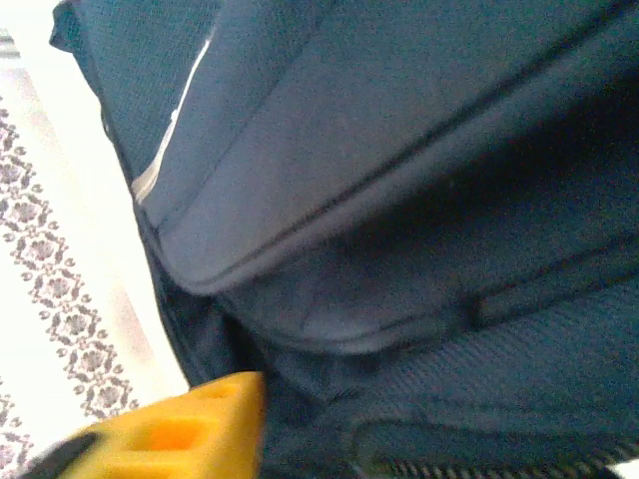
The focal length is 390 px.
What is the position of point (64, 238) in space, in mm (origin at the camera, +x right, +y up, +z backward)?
(-385, 9, -586)

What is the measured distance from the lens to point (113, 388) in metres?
0.59

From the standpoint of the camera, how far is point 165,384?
2.020 feet

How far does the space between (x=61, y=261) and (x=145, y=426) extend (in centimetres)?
62.3

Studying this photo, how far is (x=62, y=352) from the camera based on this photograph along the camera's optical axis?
558 mm

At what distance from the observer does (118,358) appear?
0.60 m

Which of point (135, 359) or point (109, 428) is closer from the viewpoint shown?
point (109, 428)

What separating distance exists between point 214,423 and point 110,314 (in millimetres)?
620

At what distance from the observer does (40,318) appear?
0.55 metres

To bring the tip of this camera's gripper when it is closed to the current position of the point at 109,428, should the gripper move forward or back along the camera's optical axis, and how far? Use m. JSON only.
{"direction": "back", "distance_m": 0.029}

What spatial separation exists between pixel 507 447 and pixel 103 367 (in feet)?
2.13

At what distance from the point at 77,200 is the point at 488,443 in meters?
0.68

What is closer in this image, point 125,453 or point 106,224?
point 125,453

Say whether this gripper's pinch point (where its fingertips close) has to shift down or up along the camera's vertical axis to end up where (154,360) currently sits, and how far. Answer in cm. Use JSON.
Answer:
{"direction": "down", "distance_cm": 15.2}

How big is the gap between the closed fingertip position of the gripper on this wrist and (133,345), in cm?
61.1

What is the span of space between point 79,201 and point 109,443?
649 mm

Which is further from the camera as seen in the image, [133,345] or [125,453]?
[133,345]

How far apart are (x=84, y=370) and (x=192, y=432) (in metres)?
0.61

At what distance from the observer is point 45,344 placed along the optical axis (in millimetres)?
548

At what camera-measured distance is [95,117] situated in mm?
423

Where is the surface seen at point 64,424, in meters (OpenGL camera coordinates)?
(-0.357, -0.253, -0.543)

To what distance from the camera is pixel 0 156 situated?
0.56 metres

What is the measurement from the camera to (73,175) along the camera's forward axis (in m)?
0.61

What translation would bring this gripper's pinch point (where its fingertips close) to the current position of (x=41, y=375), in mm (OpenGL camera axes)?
(-386, -148, -445)

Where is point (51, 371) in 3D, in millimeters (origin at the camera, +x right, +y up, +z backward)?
(-377, -180, -546)
